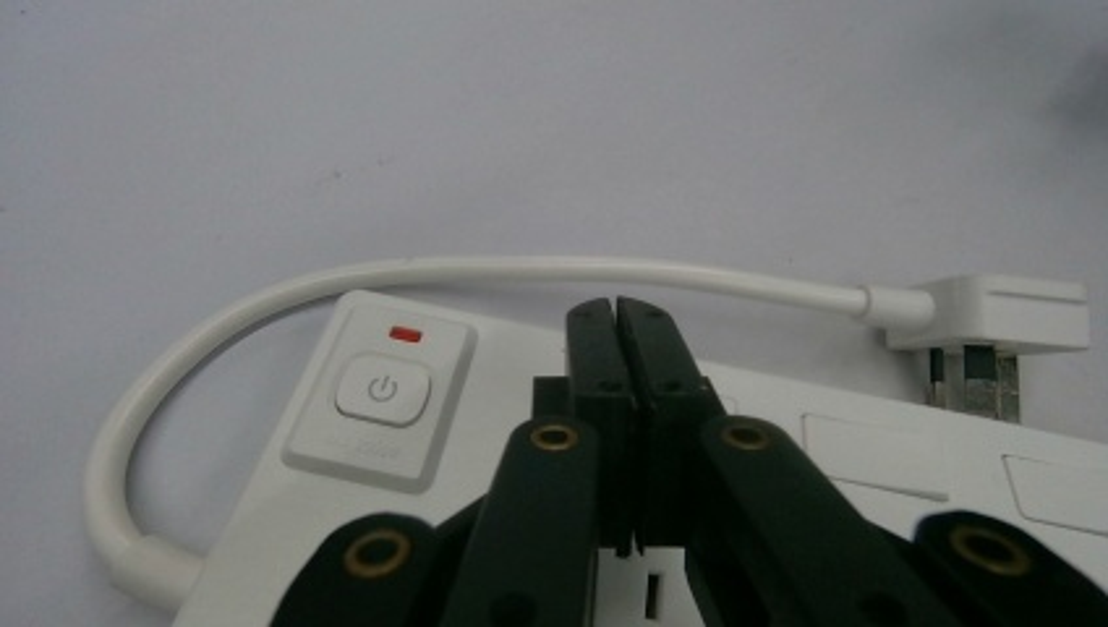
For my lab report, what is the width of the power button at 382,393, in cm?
1.7
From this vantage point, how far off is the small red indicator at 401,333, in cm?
12.2
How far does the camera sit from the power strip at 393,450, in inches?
4.3
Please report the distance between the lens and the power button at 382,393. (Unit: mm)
114
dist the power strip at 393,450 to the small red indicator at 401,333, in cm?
2.6
